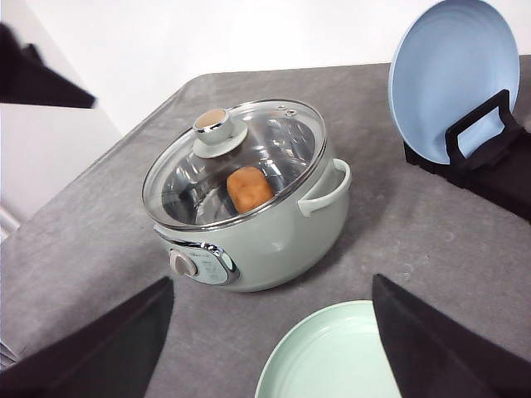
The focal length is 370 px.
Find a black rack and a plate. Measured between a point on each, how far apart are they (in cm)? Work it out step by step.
Black rack: pixel (496, 172), depth ≈ 46.9 cm
Plate: pixel (456, 57), depth ≈ 48.4 cm
Offset in the image plane ≈ 15.4 cm
Depth offset = 48.4 − 46.9 = 1.5 cm
Distance = √(offset in the image plane² + depth offset²) = √(15.4² + 1.5²) = 15.5 cm
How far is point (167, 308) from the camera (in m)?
0.116
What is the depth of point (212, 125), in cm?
41.8
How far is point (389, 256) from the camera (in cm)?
44.6
